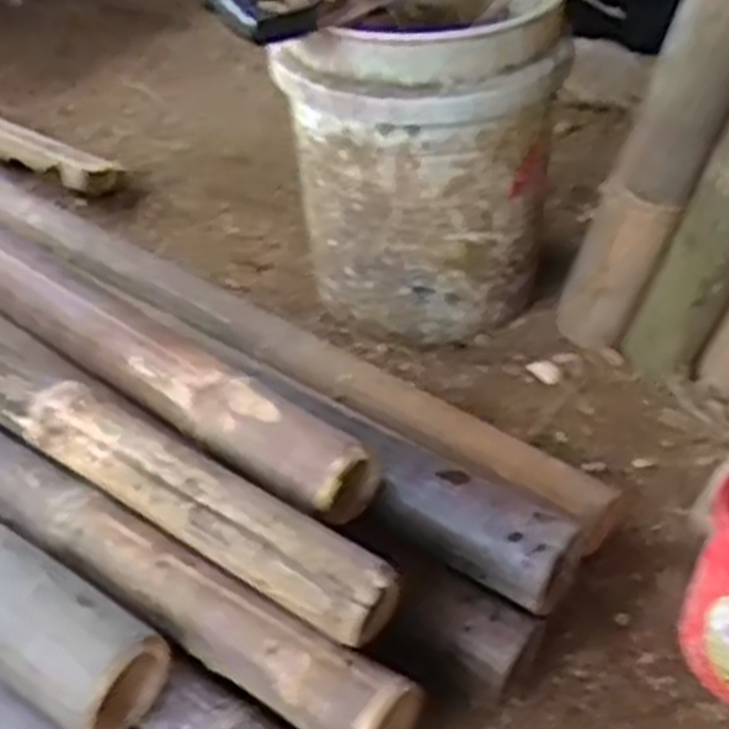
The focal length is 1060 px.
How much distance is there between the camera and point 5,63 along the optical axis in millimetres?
1703

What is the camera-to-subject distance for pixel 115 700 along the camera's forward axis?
721 mm

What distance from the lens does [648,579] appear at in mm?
926

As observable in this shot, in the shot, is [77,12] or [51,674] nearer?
[51,674]

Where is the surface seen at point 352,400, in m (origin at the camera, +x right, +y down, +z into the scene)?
(-0.011, 0.034, 1.013)

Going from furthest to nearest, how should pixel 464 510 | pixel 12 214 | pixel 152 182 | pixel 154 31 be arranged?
pixel 154 31 > pixel 152 182 > pixel 12 214 > pixel 464 510

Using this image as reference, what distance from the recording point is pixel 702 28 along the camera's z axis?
84.7 cm

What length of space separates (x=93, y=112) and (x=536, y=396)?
865mm

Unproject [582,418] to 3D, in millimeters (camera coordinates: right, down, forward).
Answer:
(221, 54, 1073)

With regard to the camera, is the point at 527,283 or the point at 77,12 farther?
the point at 77,12

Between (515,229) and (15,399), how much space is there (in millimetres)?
529

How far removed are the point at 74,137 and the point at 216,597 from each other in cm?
99.9

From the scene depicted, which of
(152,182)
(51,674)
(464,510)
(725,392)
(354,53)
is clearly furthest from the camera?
(152,182)

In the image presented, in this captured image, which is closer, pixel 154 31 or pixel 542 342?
pixel 542 342

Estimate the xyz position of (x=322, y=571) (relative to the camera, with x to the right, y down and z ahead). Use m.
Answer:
(-0.028, 0.138, 0.718)

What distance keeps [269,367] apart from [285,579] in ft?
1.16

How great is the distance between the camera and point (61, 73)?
168.4 centimetres

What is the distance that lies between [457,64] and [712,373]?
425 millimetres

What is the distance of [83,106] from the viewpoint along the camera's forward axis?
5.294 ft

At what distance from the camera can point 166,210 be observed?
1372 mm

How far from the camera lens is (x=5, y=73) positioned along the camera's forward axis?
66.22 inches

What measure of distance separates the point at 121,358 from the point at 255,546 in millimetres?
228

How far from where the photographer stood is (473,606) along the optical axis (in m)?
0.82
